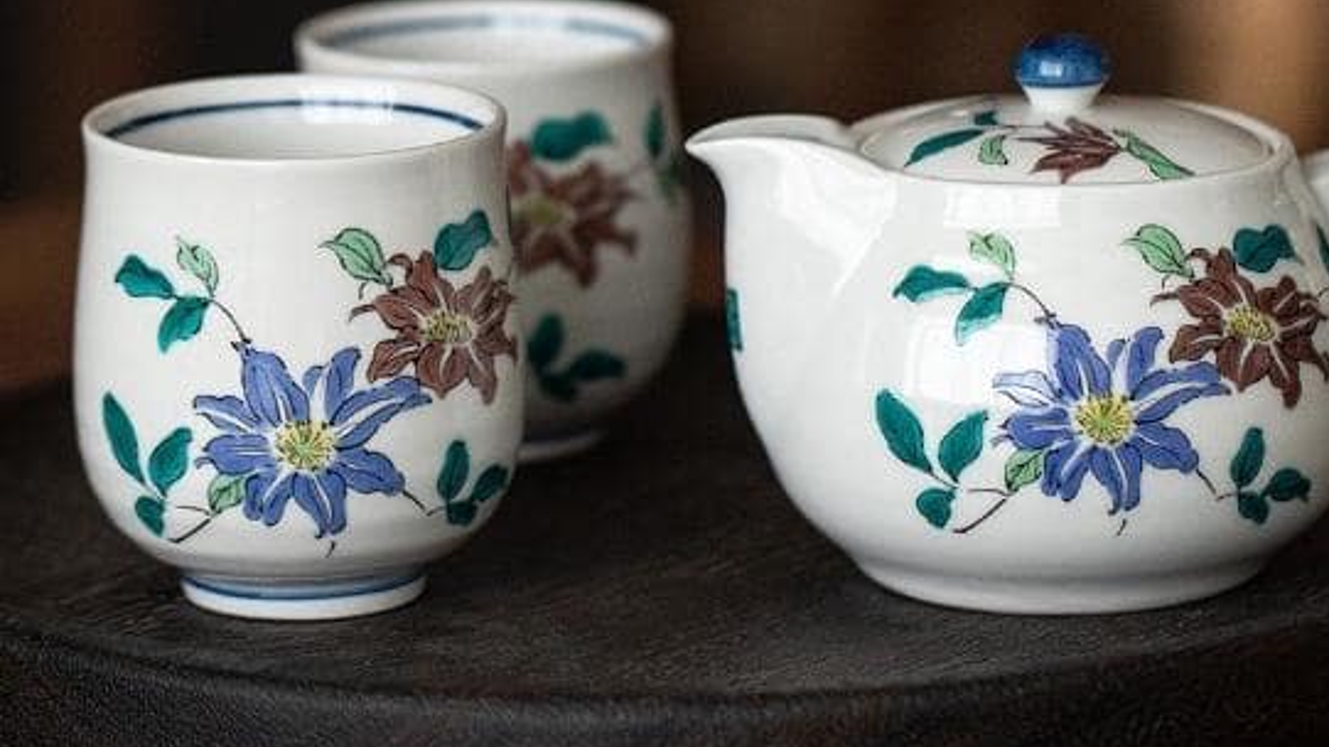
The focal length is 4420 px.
Q1. What's the straight distance from the teacup at pixel 296,335 over to point 907,625? Answer in cm.
A1. Approximately 11.4 centimeters

Q2. Can you tell how far the teacup at pixel 296,335 is from the camera? Answer in cm.
A2. Approximately 72.9 centimeters

Q3. How far back from the lens is the teapot lid? Answer in cm.
A3. Approximately 75.5 centimeters

Q4. From this vantage point, how far off is the cup rim at pixel 293,92? Answer in cm.
A4. Approximately 78.5 centimeters

Q5. Estimate how far the cup foot ring at pixel 303,598 lies from the porcelain teapot at pixel 1072,337 in the physical scene. Answer in cm.
A5. Approximately 13.8 centimeters

Q6. The porcelain teapot at pixel 1072,337 closer than 100 centimeters to the lens?
A6. Yep

Q7. How far is the cup foot ring at pixel 303,598 from me, looking through this camera? Answer in cm.
A7. Approximately 75.1 centimeters

